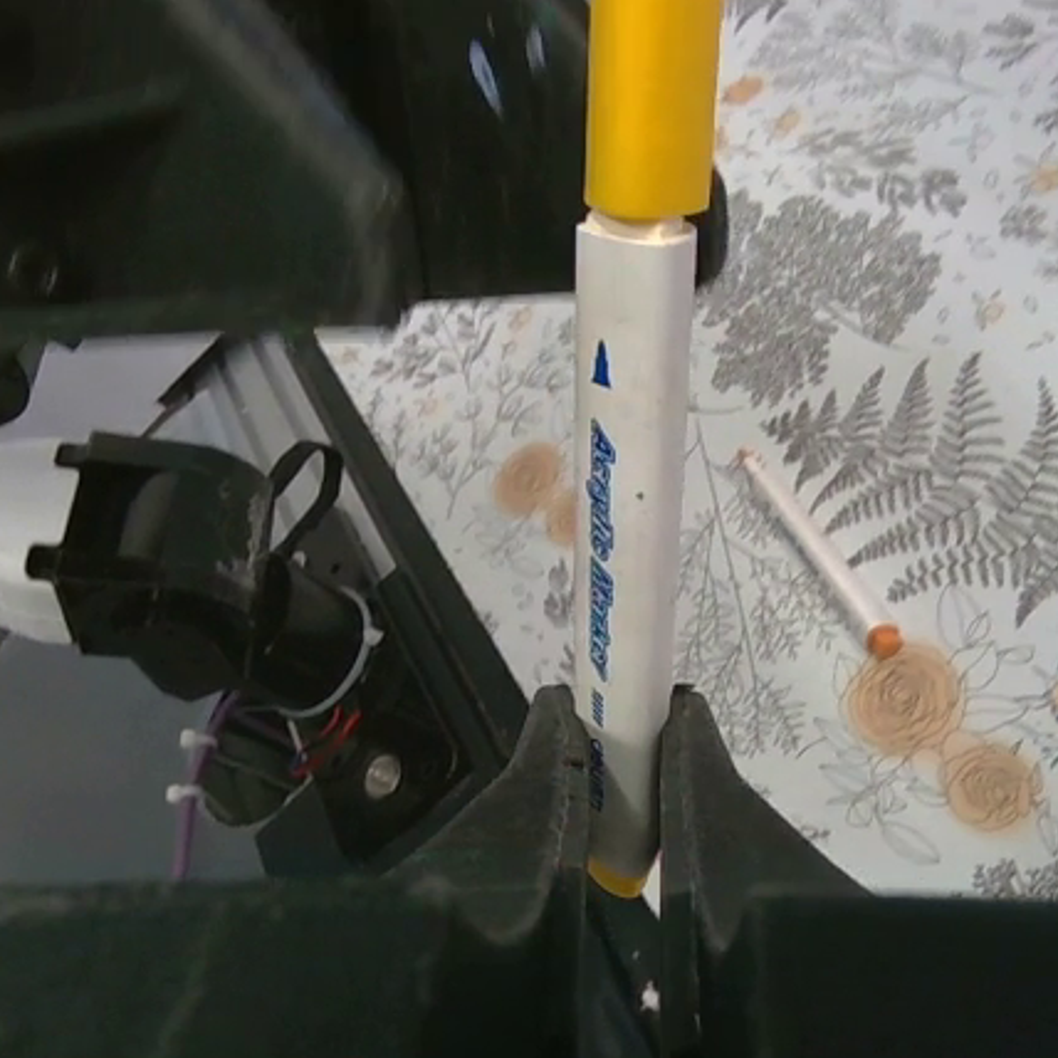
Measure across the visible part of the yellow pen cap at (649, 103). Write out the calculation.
Real size ≈ 1.2 cm
Endpoints: (590, 102), (713, 106)
Apparent size = sqrt((713 - 590)^2 + (106 - 102)^2) = 123 px
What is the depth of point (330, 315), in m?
0.088
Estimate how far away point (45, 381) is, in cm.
62.2
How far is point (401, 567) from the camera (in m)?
0.482
